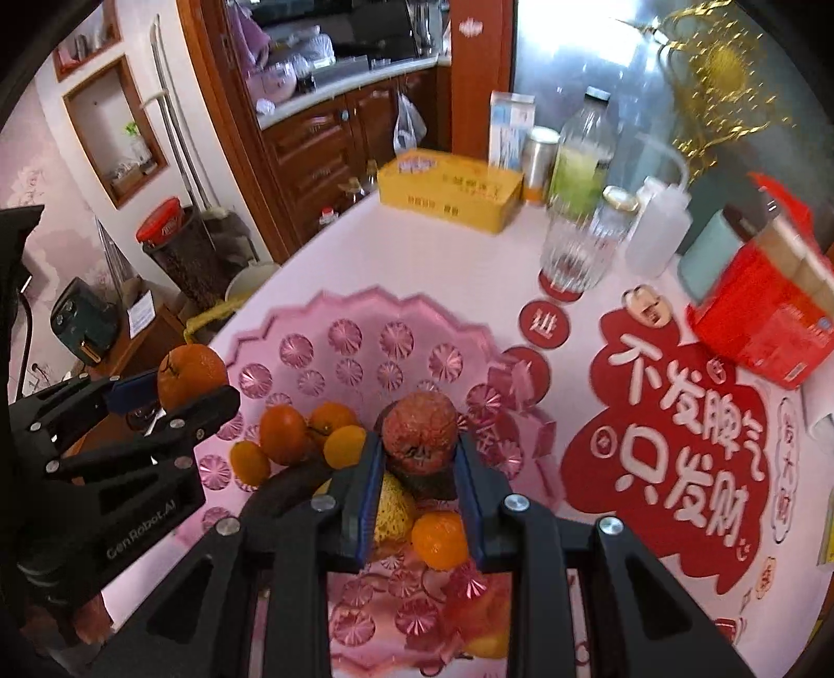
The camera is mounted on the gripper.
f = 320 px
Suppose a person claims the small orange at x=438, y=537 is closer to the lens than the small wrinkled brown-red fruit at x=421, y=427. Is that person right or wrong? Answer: wrong
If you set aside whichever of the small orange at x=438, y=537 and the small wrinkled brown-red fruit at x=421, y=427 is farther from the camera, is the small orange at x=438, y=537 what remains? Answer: no
